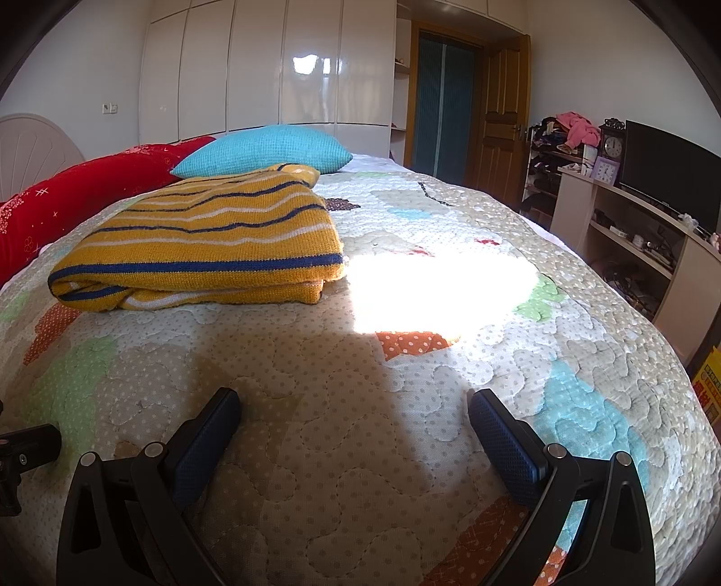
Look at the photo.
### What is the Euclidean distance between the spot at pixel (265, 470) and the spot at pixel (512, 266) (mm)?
approx. 231 mm

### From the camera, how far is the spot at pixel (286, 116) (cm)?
approx. 163.6 cm

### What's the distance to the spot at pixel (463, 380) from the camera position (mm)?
approx. 115 mm

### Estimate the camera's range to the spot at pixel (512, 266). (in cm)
approx. 21.1 cm

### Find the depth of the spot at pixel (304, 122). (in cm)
approx. 168.7 cm

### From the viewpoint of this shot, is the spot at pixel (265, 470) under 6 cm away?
no

